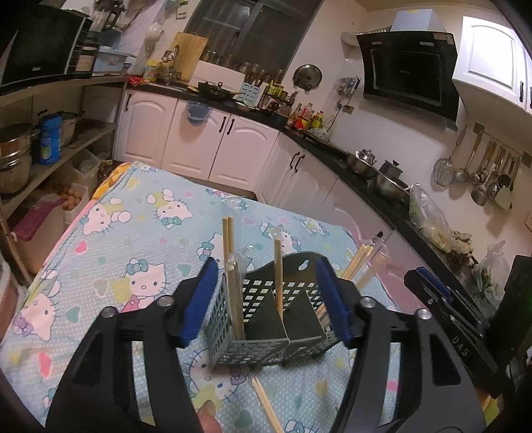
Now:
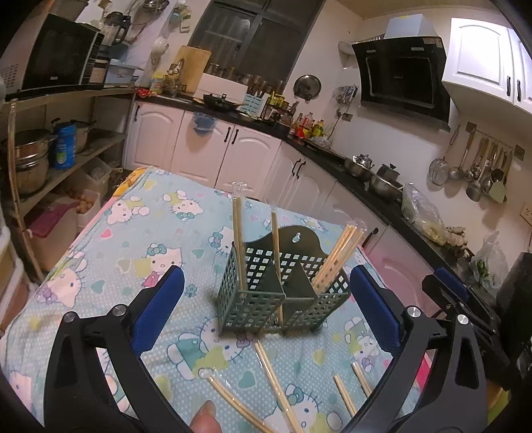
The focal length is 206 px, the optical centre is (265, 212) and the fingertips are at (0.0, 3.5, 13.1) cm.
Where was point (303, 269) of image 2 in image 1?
[308, 297]
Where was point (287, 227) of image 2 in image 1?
[292, 255]
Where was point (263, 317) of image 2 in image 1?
[261, 356]
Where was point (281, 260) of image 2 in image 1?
[283, 290]
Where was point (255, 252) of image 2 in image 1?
[252, 283]
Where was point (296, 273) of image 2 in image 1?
[300, 302]
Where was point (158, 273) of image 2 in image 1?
[138, 297]
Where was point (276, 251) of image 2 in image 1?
[279, 284]
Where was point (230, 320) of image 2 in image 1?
[222, 359]
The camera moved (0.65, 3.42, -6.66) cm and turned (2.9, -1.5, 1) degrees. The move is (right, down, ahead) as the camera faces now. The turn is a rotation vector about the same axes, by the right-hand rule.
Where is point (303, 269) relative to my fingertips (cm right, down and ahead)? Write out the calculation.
Match in image 1: (308, 297)
Lens distortion: too large to triangulate
Depth by eye ≈ 29.6 cm
Right of the camera ≈ 5.7 cm
Down from the camera ≈ 8.5 cm
From the fingertips = (right, down, depth) - fingertips = (5.7, 8.5, 29.6) - (0.0, 3.5, 13.1) = (5.7, 5.0, 16.5) cm
Would closing now pinch that exact spot? no
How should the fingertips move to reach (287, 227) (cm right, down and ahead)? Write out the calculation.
Match in image 1: (292, 255)
Lens distortion: small
With the camera's turn undone = (292, 255) rotated by (-2.9, 1.5, -1) degrees = (299, 266)
Shift in y = 266 - 227 = 39 px
Pixels from centre = 266 - 212 = 54 px
Depth = (focal length · move down - pixels from centre · move ahead) / shift = (206 · 3.42 - 54 · (-6.66)) / 39 = (704.52 - (-359.64)) / 39 = 1064.16 / 39 = 27.3 cm
Right of the camera = (x - centre x) · depth / focal length = (287 - 265) · 27.3 / 206 = 2.9 cm
Down from the camera = (y - centre y) · depth / focal length = (227 - 212) · 27.3 / 206 = 2.0 cm
From the fingertips = (right, down, depth) - fingertips = (2.9, 2.0, 27.3) - (0.0, 3.5, 13.1) = (2.9, -1.5, 14.2) cm
Would closing now pinch that exact spot? no
